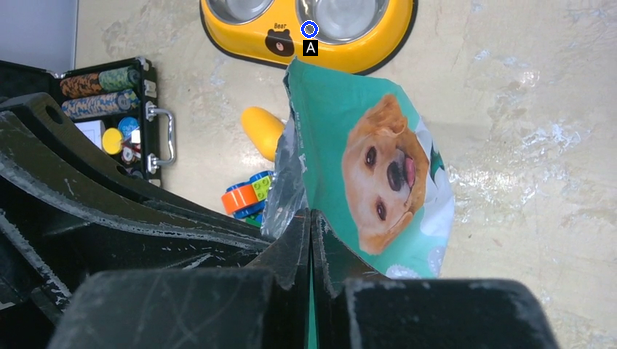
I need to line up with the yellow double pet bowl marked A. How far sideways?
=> Left 0.4 cm
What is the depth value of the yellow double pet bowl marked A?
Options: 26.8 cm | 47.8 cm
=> 47.8 cm
